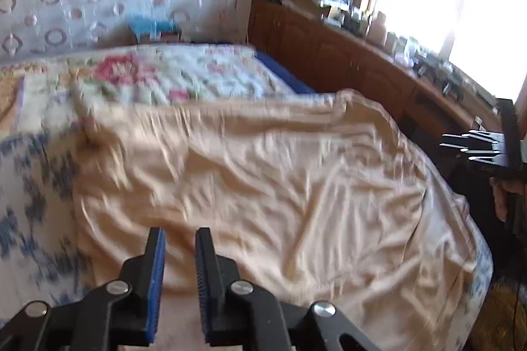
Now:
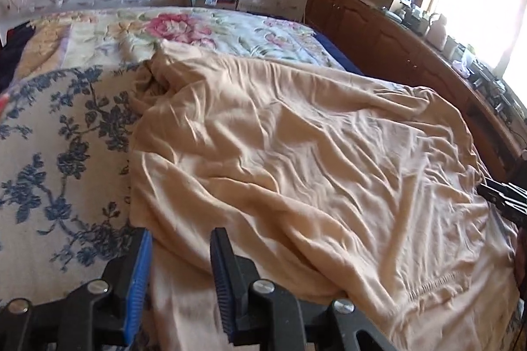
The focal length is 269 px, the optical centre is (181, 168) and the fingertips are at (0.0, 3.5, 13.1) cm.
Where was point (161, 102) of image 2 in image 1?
[91, 161]
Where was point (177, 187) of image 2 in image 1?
[109, 222]
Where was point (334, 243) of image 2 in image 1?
[230, 249]
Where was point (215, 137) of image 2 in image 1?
[133, 181]
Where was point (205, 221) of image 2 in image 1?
[131, 244]
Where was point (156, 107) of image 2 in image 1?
[87, 165]
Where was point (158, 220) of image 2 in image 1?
[98, 247]
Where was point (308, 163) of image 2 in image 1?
[211, 189]
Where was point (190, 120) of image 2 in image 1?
[113, 171]
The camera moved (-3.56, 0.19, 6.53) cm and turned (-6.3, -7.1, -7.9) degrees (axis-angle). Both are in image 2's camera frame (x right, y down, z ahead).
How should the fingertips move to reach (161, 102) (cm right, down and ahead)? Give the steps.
Same point in image 1: (91, 161)
Lens distortion: too large to triangulate
Estimated depth ~ 17.3 cm
Right of the camera = (x - centre x) * depth / focal length = (161 - 181) * 17.3 / 269 = -1.3 cm
Down from the camera = (y - centre y) * depth / focal length = (102 - 168) * 17.3 / 269 = -4.2 cm
Offset = (right, down, depth) - fingertips = (-1.3, -4.2, 17.3) - (0.0, 3.5, 13.1) = (-1.3, -7.7, 4.2) cm
Between the fingers? no
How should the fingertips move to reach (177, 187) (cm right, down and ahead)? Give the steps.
Same point in image 1: (109, 222)
Lens distortion: too large to triangulate
Estimated depth ~ 15.4 cm
Right of the camera = (x - centre x) * depth / focal length = (177 - 181) * 15.4 / 269 = -0.2 cm
Down from the camera = (y - centre y) * depth / focal length = (187 - 168) * 15.4 / 269 = 1.1 cm
Offset = (right, down, depth) - fingertips = (-0.2, 1.1, 15.4) - (0.0, 3.5, 13.1) = (-0.2, -2.4, 2.3) cm
Between the fingers? no
